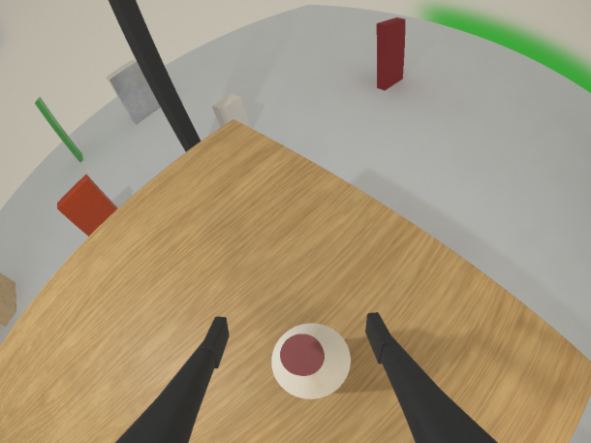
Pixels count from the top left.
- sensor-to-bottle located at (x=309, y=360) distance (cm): 16.5
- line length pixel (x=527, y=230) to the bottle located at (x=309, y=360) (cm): 150.9
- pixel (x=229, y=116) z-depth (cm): 163.8
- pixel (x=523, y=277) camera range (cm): 93.3
